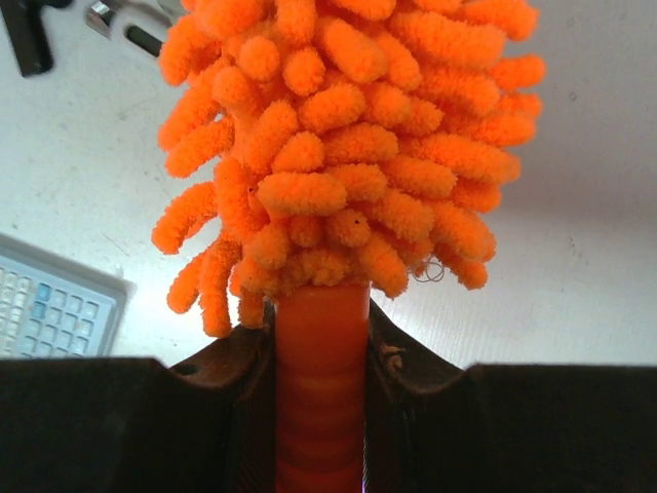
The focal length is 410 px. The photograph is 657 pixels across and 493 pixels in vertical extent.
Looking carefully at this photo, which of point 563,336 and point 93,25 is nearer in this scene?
point 93,25

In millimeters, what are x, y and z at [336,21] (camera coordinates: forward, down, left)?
(74, -42, -2)

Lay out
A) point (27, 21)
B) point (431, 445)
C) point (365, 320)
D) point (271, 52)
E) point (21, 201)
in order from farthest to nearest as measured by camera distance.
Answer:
point (21, 201) > point (27, 21) > point (365, 320) > point (271, 52) > point (431, 445)

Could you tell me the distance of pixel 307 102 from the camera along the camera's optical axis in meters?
0.08

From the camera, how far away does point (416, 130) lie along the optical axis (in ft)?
0.27

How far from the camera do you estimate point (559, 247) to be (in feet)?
0.86

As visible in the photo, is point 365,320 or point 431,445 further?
point 365,320

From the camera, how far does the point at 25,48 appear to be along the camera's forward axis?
24.0 cm

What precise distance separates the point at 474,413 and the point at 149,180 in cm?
26.4

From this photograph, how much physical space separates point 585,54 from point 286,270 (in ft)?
0.83

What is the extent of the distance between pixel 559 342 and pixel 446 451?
10.90 inches

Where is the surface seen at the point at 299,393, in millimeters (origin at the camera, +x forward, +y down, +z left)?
(98, 34, 7)

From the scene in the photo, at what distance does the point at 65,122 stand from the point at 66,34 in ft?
0.17

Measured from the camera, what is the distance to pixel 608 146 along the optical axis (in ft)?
0.82

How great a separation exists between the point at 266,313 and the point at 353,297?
2.5cm

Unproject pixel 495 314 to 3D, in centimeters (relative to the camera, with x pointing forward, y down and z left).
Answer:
(27.3, 4.3, -11.3)

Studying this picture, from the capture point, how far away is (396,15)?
0.255ft

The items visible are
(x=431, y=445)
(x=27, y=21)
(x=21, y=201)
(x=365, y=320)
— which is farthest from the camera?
(x=21, y=201)

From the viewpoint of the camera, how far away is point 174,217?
0.305ft

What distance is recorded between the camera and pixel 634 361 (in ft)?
0.91

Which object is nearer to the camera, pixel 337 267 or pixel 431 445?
pixel 431 445

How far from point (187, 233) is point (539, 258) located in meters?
0.24

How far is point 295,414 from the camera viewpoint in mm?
99
